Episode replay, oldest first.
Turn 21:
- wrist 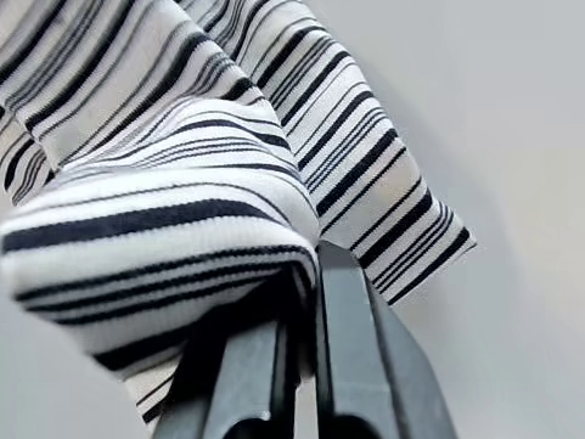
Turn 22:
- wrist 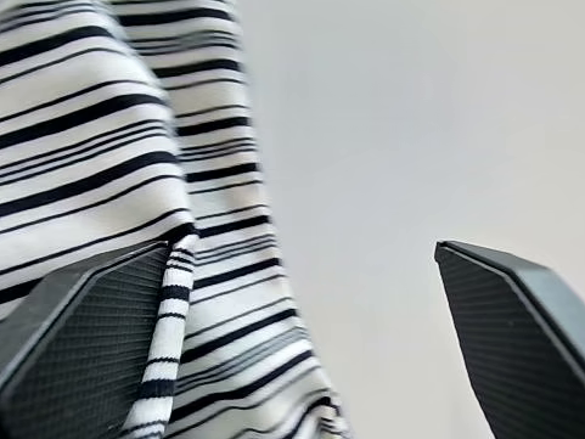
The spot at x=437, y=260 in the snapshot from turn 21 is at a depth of 11.5 centimeters.
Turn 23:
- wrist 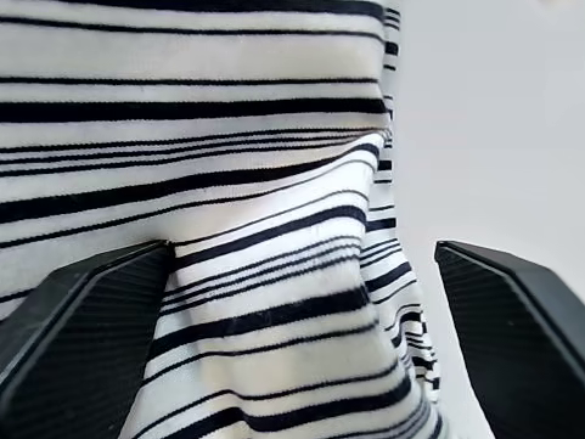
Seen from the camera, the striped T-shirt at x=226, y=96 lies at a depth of 9.2 centimeters.
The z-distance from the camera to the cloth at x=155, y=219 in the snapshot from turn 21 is 5.9 centimeters.
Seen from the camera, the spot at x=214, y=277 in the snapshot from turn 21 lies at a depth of 6.3 centimeters.
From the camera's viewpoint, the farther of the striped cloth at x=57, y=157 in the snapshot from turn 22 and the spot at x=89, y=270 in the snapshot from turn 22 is the striped cloth at x=57, y=157 in the snapshot from turn 22.
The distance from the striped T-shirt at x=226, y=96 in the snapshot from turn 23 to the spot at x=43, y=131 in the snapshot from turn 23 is 3.9 centimeters.
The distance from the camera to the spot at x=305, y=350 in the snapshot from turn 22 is 12.5 centimeters.
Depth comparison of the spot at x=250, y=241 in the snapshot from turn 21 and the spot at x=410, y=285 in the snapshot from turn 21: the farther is the spot at x=410, y=285 in the snapshot from turn 21.
